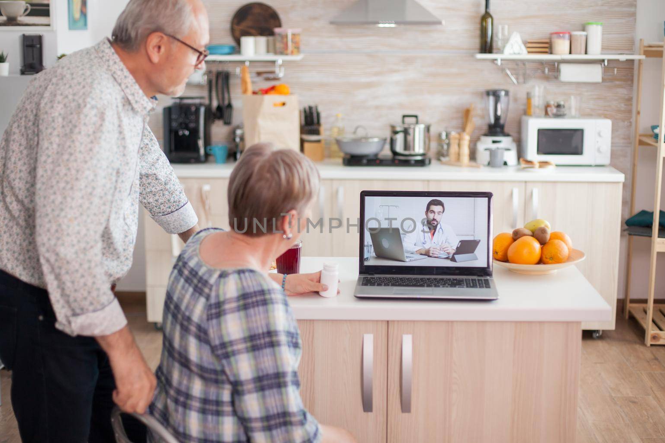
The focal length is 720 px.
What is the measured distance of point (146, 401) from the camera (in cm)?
141

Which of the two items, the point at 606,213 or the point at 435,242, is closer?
the point at 435,242

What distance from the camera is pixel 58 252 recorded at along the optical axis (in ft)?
4.38

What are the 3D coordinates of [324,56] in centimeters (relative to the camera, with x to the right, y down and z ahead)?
(-5, -96, 416)

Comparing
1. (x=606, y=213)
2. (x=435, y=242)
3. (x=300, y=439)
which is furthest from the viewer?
(x=606, y=213)

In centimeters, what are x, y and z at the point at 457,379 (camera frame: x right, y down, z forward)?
(33, 42, 190)

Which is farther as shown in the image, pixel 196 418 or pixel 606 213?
pixel 606 213

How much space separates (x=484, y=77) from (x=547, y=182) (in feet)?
2.68

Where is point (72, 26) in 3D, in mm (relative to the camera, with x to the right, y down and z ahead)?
(-1402, -1054, 3883)

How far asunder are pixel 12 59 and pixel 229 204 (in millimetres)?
2774

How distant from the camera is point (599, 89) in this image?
409 cm

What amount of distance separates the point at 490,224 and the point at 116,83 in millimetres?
1047

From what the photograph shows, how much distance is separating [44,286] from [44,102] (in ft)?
1.28

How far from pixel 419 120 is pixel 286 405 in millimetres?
3133

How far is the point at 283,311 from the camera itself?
52.2 inches

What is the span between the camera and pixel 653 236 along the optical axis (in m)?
3.60

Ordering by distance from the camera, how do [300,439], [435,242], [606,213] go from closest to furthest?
[300,439] → [435,242] → [606,213]

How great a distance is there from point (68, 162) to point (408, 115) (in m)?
2.93

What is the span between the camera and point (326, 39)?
4.14 metres

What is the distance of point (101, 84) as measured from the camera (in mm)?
1428

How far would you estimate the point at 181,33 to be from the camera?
4.92 ft

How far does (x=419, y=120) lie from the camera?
13.9 feet

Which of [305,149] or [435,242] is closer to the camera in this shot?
[435,242]
